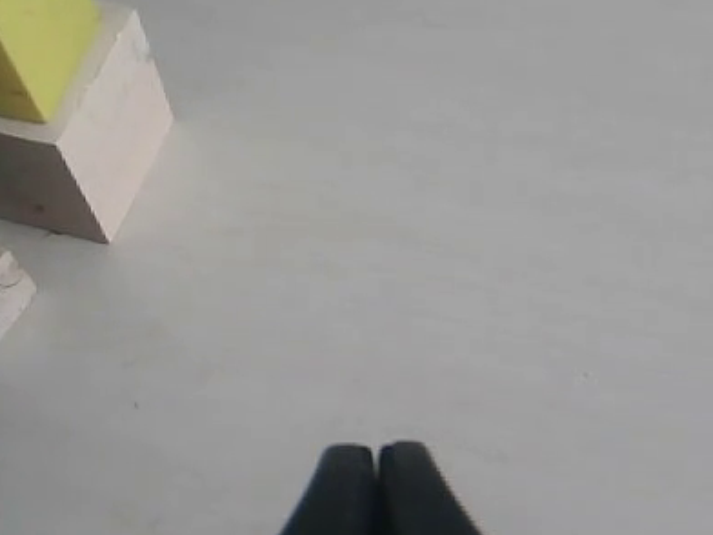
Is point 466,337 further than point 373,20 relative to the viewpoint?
No

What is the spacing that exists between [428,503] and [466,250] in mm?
336

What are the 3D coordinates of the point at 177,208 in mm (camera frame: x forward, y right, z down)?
(450, -90, -30)

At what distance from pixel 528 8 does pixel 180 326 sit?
0.871ft

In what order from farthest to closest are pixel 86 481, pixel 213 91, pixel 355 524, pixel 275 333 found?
pixel 213 91, pixel 275 333, pixel 86 481, pixel 355 524

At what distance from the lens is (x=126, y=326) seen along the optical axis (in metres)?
0.417

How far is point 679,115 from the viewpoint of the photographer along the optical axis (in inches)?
18.22

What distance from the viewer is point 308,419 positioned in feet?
1.276

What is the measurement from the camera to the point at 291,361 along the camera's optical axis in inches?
15.90

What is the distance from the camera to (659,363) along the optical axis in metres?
0.394

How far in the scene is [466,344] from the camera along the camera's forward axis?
0.403 m

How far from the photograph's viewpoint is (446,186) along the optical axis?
1.468 ft

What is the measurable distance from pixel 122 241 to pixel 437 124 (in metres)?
0.171

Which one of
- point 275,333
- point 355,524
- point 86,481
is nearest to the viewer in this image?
point 355,524

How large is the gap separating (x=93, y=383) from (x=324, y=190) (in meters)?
0.144

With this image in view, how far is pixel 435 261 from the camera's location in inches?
16.77

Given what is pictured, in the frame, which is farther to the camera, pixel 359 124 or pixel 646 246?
pixel 359 124

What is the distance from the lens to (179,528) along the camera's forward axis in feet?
1.208

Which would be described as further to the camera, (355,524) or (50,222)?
(50,222)

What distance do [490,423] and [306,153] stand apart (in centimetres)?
17.0

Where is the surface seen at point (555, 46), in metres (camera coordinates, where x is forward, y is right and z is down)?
(0.492, 0.109, -0.121)

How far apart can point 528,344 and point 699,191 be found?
121mm

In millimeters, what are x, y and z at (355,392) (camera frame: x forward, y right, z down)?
(395, 0, 55)
